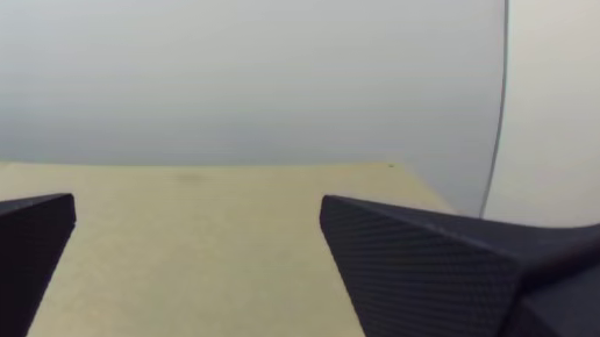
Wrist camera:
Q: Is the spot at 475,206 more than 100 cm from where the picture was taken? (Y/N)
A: N
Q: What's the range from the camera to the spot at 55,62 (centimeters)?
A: 56.6
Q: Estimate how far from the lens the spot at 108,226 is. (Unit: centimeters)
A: 37.6
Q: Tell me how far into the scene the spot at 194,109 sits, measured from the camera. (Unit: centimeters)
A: 64.4
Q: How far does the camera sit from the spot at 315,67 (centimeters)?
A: 65.8
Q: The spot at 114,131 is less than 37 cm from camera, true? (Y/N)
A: N
